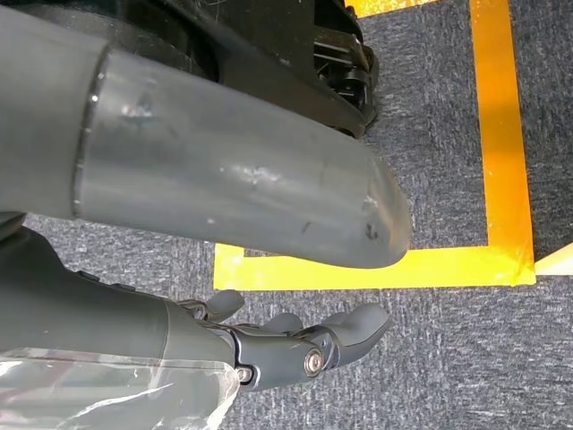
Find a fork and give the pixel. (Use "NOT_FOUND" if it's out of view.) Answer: NOT_FOUND
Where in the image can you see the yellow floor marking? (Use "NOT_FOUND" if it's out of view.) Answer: <497, 179>
